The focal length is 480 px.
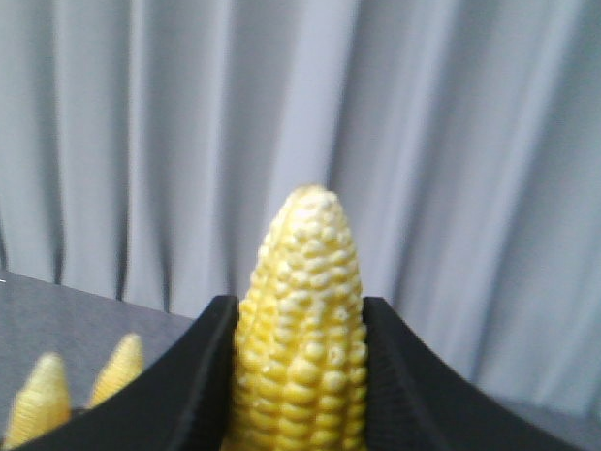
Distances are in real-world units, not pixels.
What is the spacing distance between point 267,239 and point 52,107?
2.589 feet

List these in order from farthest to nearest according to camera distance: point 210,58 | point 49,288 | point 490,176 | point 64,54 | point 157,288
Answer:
point 49,288 > point 157,288 > point 64,54 > point 210,58 > point 490,176

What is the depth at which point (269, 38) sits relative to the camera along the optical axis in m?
0.616

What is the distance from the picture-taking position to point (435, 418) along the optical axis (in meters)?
0.068

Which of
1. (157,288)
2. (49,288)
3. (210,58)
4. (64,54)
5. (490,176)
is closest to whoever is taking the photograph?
(490,176)

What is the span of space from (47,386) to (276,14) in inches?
19.01

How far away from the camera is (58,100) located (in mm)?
738

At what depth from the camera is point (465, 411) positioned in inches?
2.73

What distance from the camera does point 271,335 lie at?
9.3 cm

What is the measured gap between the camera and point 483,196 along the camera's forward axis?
60.9 cm

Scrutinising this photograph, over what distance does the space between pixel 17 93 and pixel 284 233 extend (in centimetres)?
81.7

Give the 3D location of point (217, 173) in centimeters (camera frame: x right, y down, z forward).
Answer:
(-11.7, -7.4, 67.8)

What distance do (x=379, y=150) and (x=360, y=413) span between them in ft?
1.919

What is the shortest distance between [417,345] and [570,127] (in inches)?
22.04

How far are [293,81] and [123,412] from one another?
1.932 feet

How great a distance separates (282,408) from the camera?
71 mm

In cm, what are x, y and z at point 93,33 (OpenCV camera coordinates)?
(-29.3, -27.2, 67.8)

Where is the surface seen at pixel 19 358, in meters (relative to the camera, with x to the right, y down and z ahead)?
(-0.407, 0.193, 0.709)

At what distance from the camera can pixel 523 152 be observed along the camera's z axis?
55.6 cm

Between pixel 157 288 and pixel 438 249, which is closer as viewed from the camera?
pixel 438 249

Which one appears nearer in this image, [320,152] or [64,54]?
[320,152]

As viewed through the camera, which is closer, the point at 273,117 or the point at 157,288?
the point at 273,117

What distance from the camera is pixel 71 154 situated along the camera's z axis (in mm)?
747
